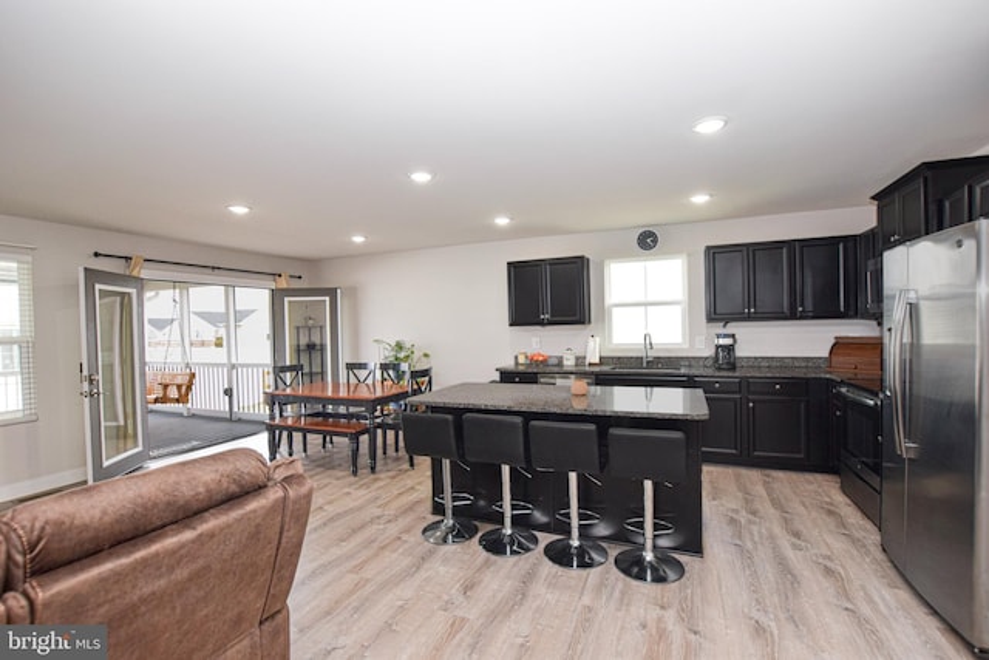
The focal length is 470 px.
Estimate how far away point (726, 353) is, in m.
4.84
